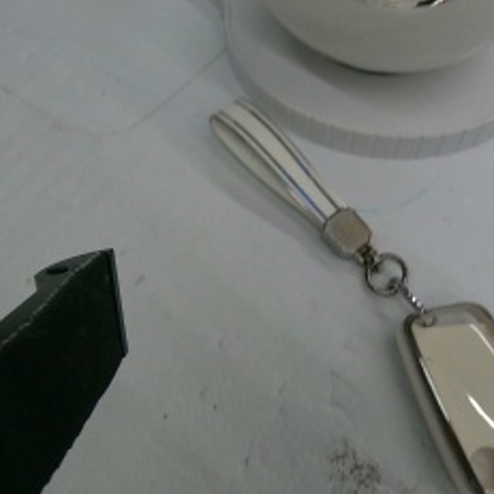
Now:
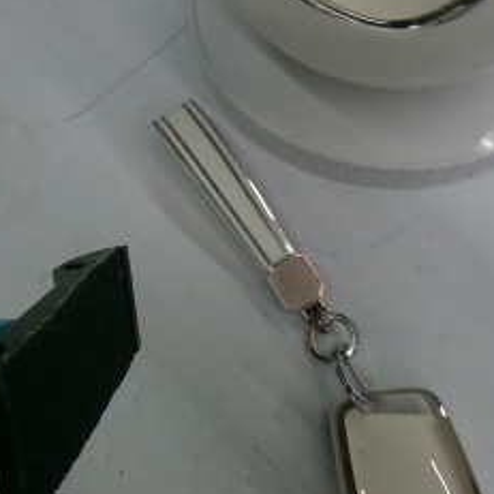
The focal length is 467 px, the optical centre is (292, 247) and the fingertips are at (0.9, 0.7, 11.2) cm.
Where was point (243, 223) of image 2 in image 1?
[299, 186]
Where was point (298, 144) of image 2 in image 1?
[334, 124]
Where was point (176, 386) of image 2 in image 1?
[254, 328]
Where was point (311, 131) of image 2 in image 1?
[342, 115]
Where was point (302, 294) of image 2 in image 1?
[355, 238]
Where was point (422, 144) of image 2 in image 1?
[433, 118]
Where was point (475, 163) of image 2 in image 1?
[479, 130]
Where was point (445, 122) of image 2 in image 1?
[449, 100]
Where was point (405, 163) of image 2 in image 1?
[423, 131]
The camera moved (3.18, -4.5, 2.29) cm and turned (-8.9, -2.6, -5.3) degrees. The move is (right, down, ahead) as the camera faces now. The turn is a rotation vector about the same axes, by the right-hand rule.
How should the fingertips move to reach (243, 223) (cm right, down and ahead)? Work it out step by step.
Same point in image 1: (299, 186)
Lens distortion: small
With the camera's turn undone = (299, 186) rotated by (8.9, 2.6, 5.3) degrees = (330, 112)
Shift in y = 112 − 223 = -111 px
Pixels from centre = 112 − 247 = -135 px
Depth = (focal length × move down − pixels from centre × move ahead) ÷ shift = (467 × (-4.5) − (-135) × 2.29) ÷ (-111) = (-2101.5 − (-309.15)) ÷ (-111) = -1792.35 ÷ (-111) = 16.1 cm
Right of the camera = (x − centre x) × depth ÷ focal length = (243 − 292) × 16.1 ÷ 467 = -1.7 cm
Down from the camera = (y − centre y) × depth ÷ focal length = (223 − 247) × 16.1 ÷ 467 = -0.8 cm
From the fingertips = (right, down, depth) − fingertips = (-1.7, -0.8, 16.1) − (0.9, 0.7, 11.2) = (-2.6, -1.5, 4.9) cm
Between the fingers? no
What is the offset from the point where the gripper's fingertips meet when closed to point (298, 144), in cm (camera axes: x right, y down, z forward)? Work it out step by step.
Same point in image 1: (334, 124)
Lens distortion: small
With the camera's turn undone = (334, 124) rotated by (8.9, 2.6, 5.3) degrees = (374, 47)
Shift in y = 47 − 144 = -97 px
Pixels from centre = 47 − 247 = -200 px
Depth = (focal length × move down − pixels from centre × move ahead) ÷ shift = (467 × (-4.5) − (-200) × 2.29) ÷ (-97) = (-2101.5 − (-458)) ÷ (-97) = -1643.5 ÷ (-97) = 16.9 cm
Right of the camera = (x − centre x) × depth ÷ focal length = (298 − 292) × 16.9 ÷ 467 = 0.2 cm
Down from the camera = (y − centre y) × depth ÷ focal length = (144 − 247) × 16.9 ÷ 467 = -3.7 cm
From the fingertips = (right, down, depth) − fingertips = (0.2, -3.7, 16.9) − (0.9, 0.7, 11.2) = (-0.7, -4.4, 5.7) cm
Between the fingers? no
